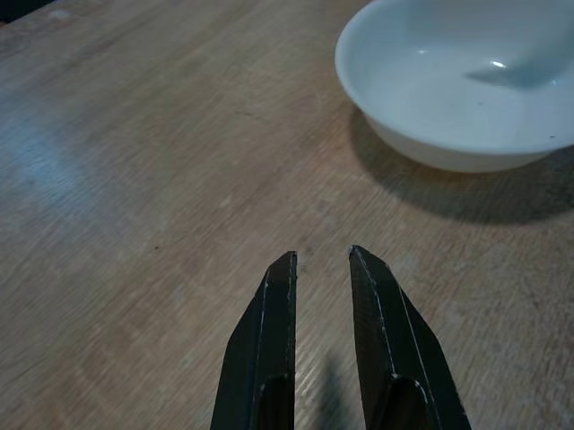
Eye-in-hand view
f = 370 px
Estimate the true distance between the point at (470, 298) and the point at (238, 199). In centimeters, please. A rough figure will do. Digits only.
=> 12
What's the z-distance of the point at (238, 199) from the camera? In centimeters, please. A rough figure will do. Digits only.
=> 20
How far away from the viewer does the point at (526, 238) sit? In centimeters, please. A rough figure will do. Digits only.
=> 17
Which one is more in the foreground, the point at (25, 202) or the point at (30, 296)?
=> point at (30, 296)
